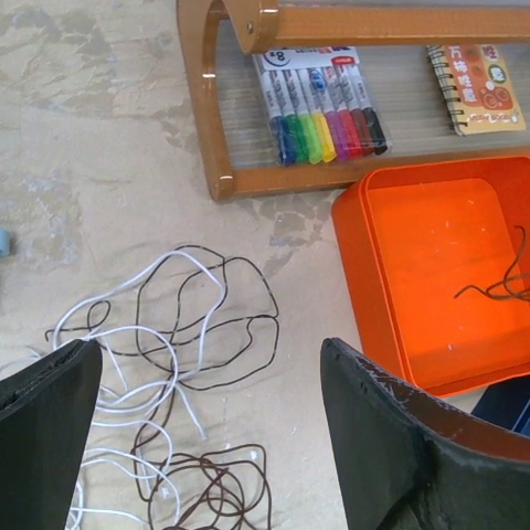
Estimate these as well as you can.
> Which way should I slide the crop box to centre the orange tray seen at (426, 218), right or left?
Right.
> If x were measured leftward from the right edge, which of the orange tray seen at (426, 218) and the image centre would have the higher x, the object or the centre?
The centre.
